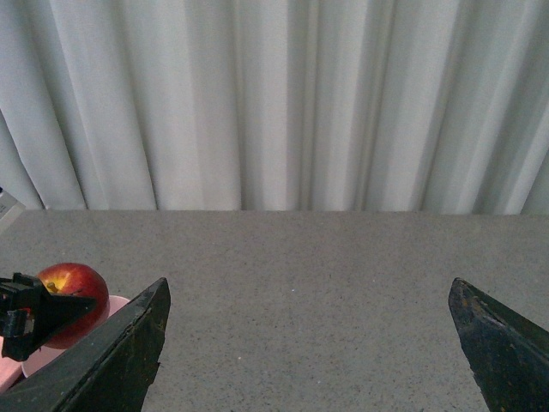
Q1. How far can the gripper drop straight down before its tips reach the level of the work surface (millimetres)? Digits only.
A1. 287

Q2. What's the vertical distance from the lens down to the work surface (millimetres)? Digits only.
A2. 358

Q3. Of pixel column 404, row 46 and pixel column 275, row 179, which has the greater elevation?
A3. pixel column 404, row 46

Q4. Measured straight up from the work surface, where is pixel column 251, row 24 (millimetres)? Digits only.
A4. 336

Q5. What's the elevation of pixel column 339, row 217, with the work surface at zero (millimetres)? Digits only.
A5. 0

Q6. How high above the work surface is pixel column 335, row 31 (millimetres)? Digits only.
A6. 327

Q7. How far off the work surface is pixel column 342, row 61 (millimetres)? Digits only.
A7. 282

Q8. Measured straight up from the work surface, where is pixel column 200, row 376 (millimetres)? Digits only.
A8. 0

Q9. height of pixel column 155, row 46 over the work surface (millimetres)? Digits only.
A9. 305

